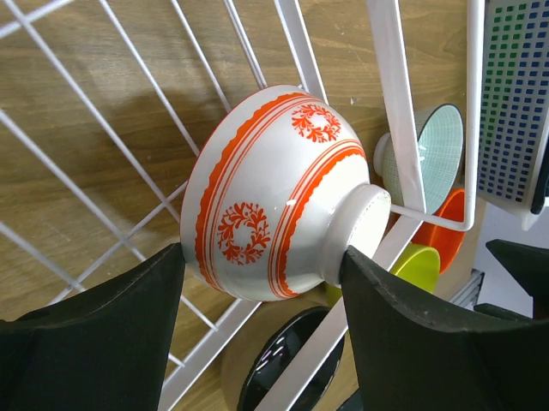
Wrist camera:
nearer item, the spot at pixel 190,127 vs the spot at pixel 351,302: the spot at pixel 351,302
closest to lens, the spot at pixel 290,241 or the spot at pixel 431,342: the spot at pixel 431,342
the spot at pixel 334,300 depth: 30.3 centimetres
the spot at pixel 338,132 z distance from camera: 14.6 centimetres
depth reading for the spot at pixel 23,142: 15.2 centimetres
